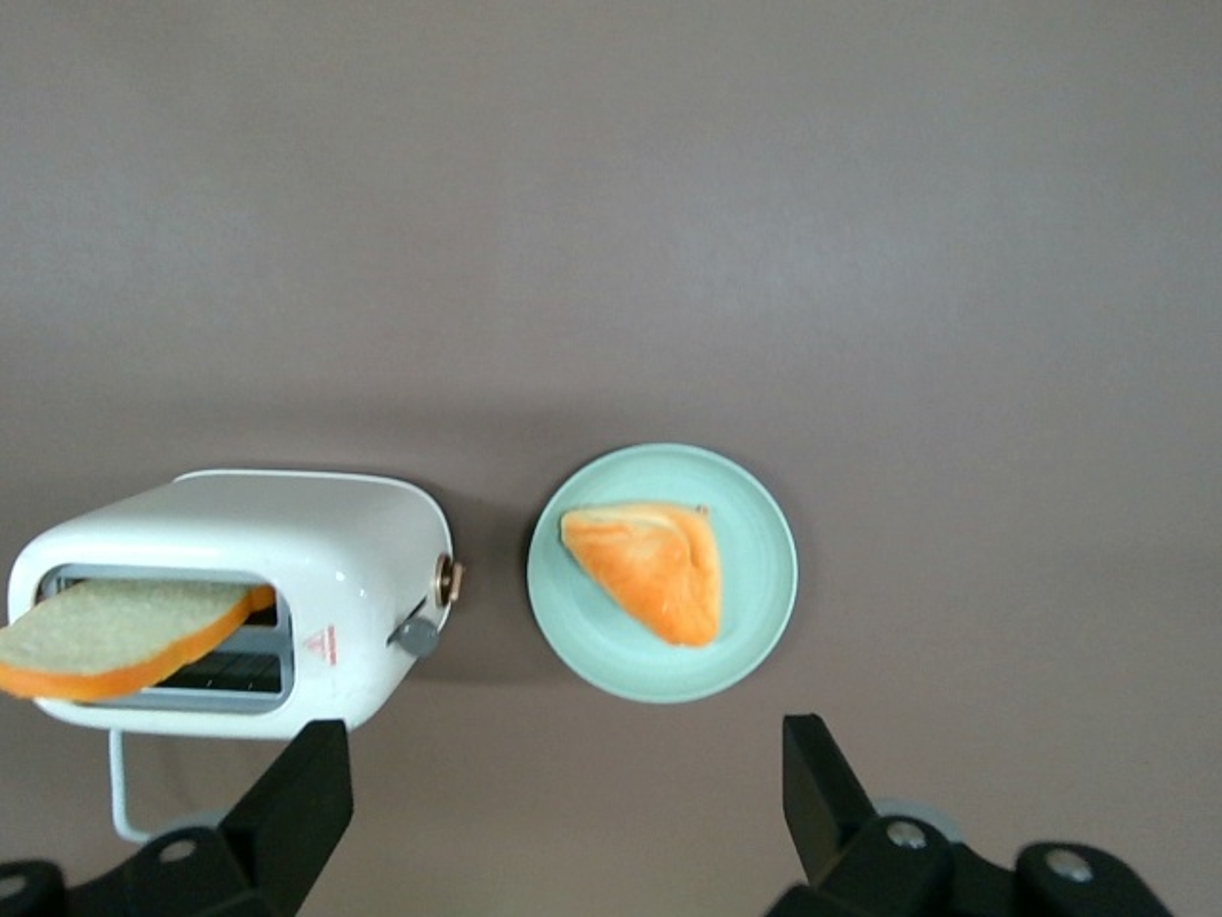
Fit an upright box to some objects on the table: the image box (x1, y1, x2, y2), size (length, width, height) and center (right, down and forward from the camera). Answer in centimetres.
- light green plate: [527, 443, 798, 703], [19.8, 19.5, 2.0], [3.9, 8.7, 55.9] cm

